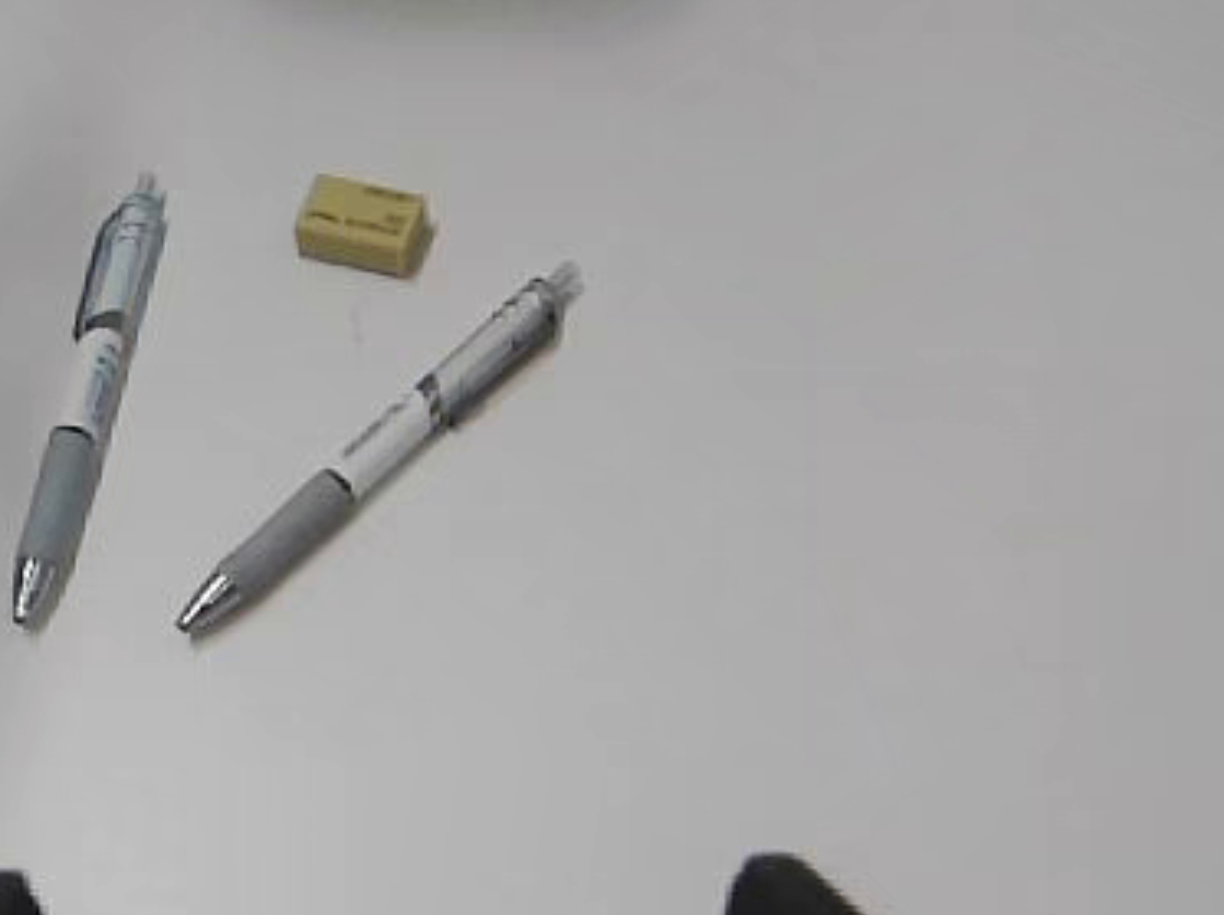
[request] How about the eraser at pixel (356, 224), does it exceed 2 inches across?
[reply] no
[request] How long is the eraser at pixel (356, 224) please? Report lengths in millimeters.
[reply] 35 millimeters
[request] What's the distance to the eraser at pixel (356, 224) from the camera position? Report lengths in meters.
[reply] 0.434 meters
